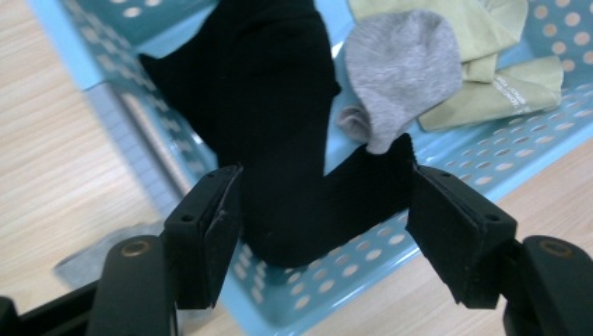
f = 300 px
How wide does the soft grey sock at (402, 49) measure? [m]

0.089 m.

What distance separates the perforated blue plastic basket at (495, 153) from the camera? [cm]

19.1 cm.

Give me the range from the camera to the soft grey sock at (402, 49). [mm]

200 mm.

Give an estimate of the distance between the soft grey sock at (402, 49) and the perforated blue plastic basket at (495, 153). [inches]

3.5 in.

